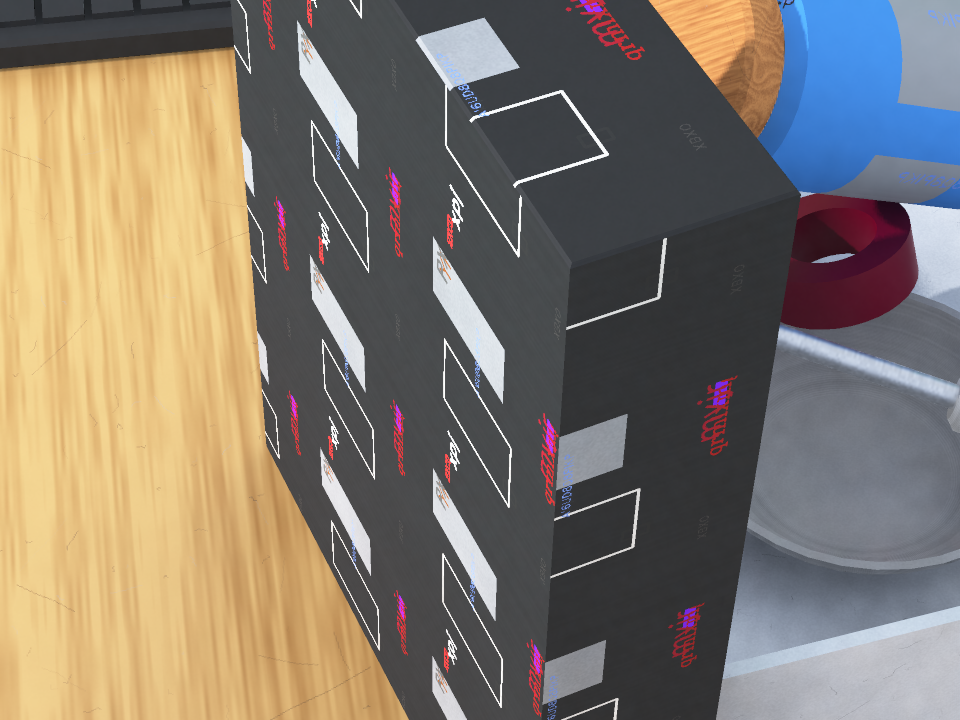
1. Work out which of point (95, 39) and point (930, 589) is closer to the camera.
Point (930, 589)
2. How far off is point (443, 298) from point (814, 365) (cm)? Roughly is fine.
28 cm
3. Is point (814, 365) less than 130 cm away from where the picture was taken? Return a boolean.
True
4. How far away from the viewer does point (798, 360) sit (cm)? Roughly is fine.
80 cm
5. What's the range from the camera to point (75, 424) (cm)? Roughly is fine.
80 cm
